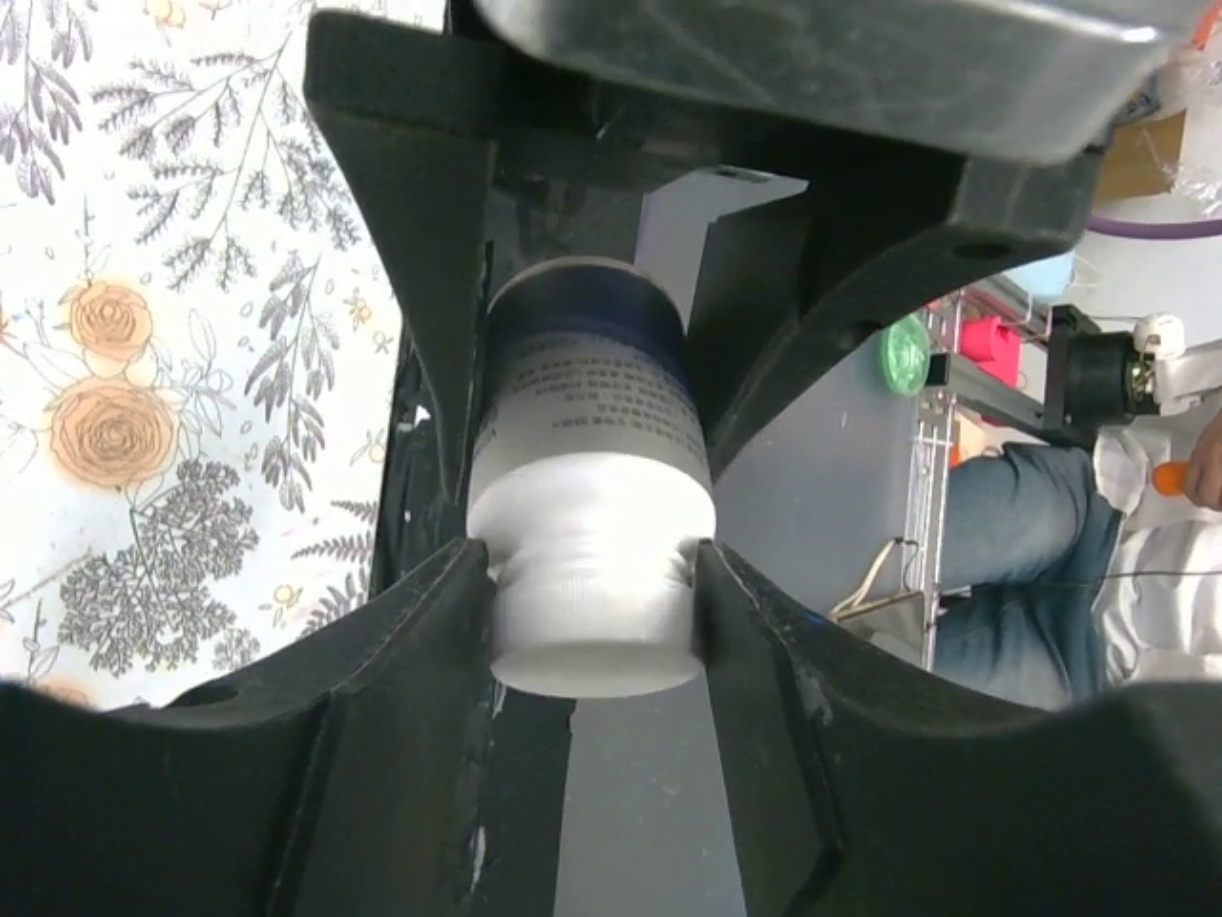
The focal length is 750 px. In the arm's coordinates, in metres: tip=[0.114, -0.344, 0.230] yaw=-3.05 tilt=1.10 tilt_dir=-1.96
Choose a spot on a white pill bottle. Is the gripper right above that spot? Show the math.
White pill bottle: at (592, 514)
Spot straight below the gripper: (589, 555)
Offset right in the picture ≈ -0.011 m
Offset up in the picture ≈ 0.009 m
Picture right, in the arm's axes = (cos(yaw), sin(yaw)) = (cos(-3.05), sin(-3.05)) = (-0.996, -0.091)
Picture up, in the arm's axes = (-sin(yaw), cos(yaw)) = (0.091, -0.996)
Move = offset right × picture right + offset up × picture up = -0.011 × (-0.996, -0.091) + 0.009 × (0.091, -0.996) = (0.012, -0.008) m
New position = tip + move = (0.114, -0.344) + (0.012, -0.008) = (0.126, -0.352) m
Length of the move = √(0.012² + (-0.008)²) = 0.014 m
Lined up (within 0.02 m)? 0.014 < 0.02, so yes
